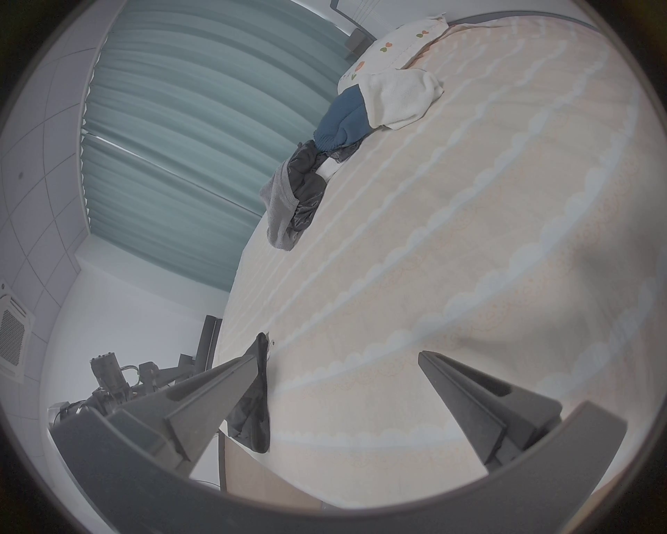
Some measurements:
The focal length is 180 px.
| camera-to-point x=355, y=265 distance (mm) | 223 |
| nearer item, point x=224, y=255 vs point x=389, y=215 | point x=389, y=215 |
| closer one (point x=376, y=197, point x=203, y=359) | point x=376, y=197 |
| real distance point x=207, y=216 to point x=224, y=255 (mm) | 575 |
